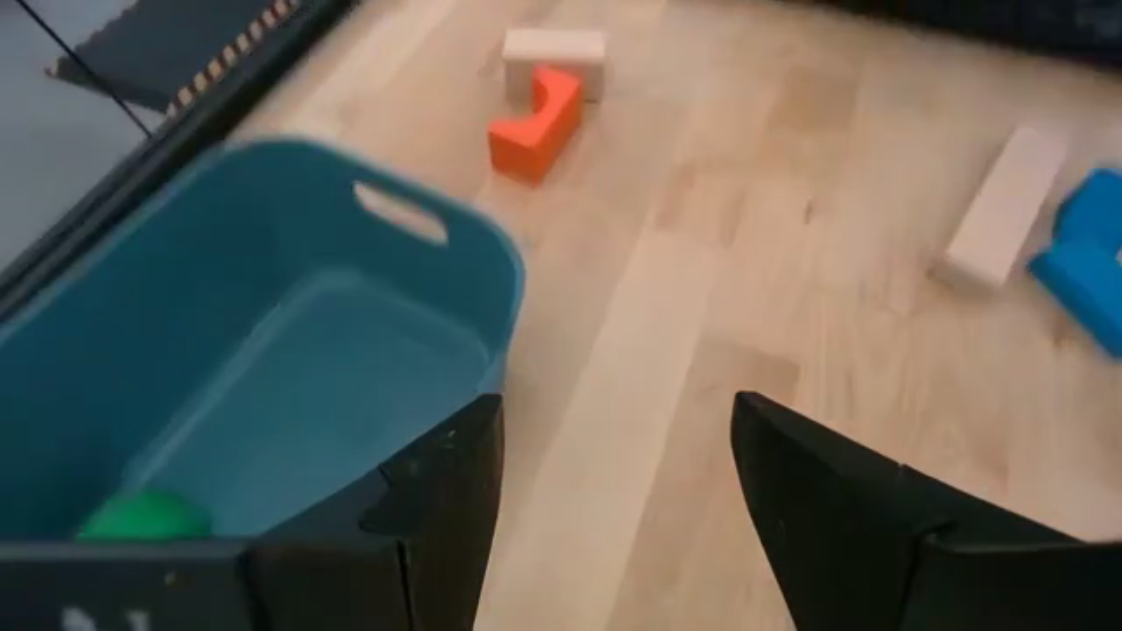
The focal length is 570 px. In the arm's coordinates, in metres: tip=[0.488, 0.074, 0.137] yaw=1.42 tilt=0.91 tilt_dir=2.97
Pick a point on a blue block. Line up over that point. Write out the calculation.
Blue block: at (1077, 269)
Where the gripper would land: (586, 550)
Error right in the image ≈ 0.239 m
Error up in the image ≈ 0.122 m
Image right, in the arm's axes = (cos(yaw), sin(yaw)) = (cos(1.42), sin(1.42)) = (0.150, 0.989)
Image up, in the arm's axes = (-sin(yaw), cos(yaw)) = (-0.989, 0.150)
Move = error right · image right + error up · image up = 0.239 · (0.150, 0.989) + 0.122 · (-0.989, 0.150) = (-0.085, 0.255) m
New position = tip + move = (0.488, 0.074) + (-0.085, 0.255) = (0.403, 0.329) m
Length of the move = √((-0.085)² + 0.255²) = 0.269 m
Lined up before moving (within 0.02 m)? 0.269 ≥ 0.02, so no
